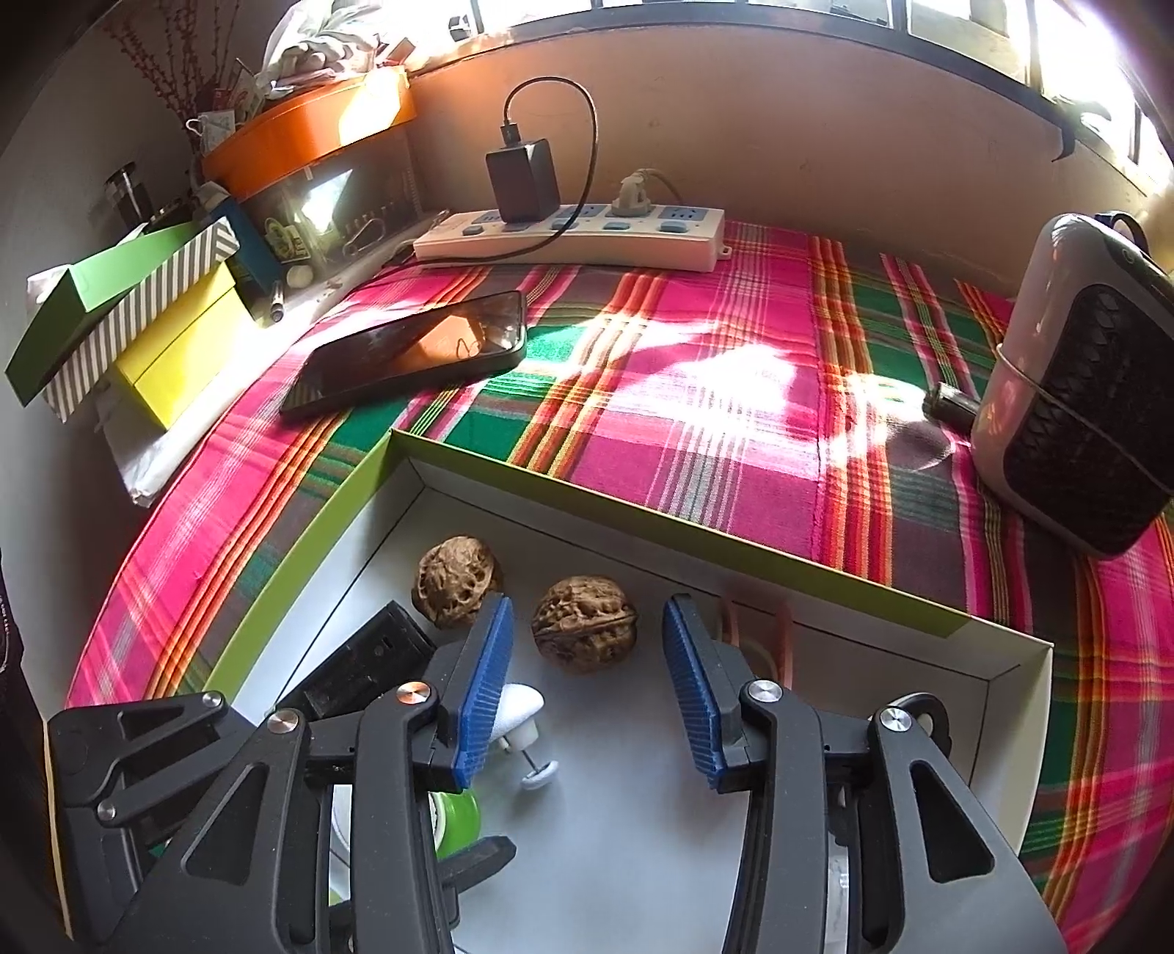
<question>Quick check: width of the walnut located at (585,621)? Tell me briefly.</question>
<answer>The physical width of the walnut located at (585,621) comes out to 2.8 cm.</answer>
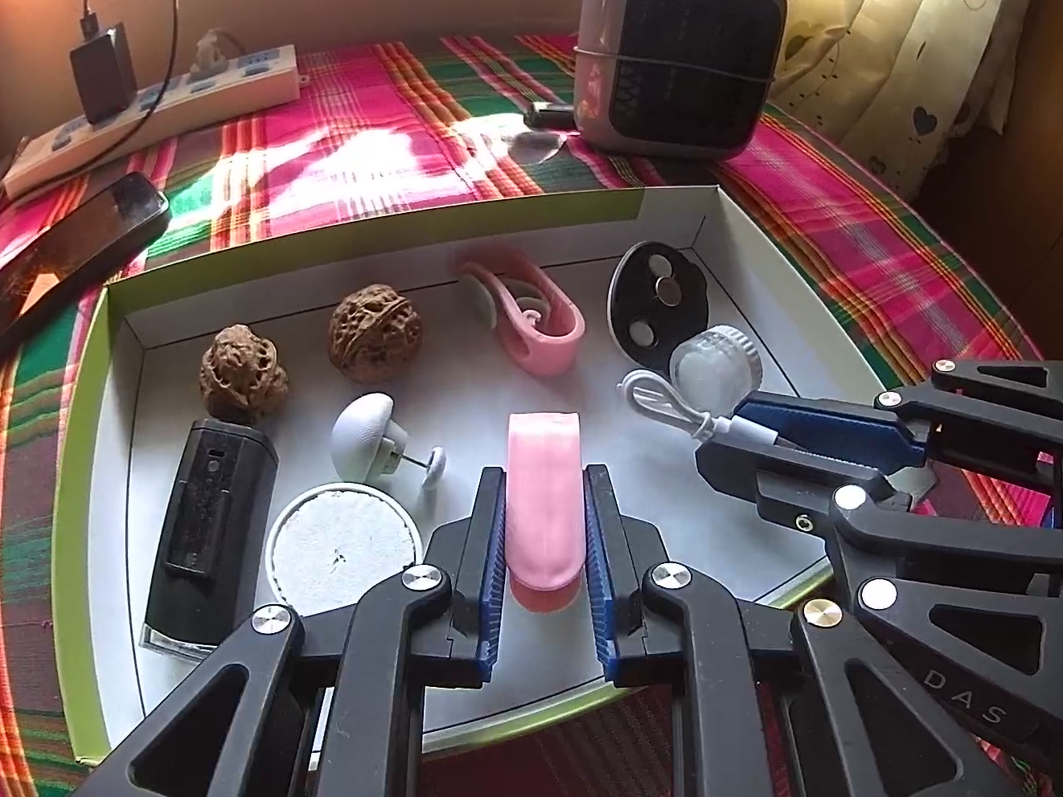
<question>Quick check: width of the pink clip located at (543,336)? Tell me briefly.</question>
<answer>The physical width of the pink clip located at (543,336) comes out to 2.5 cm.</answer>
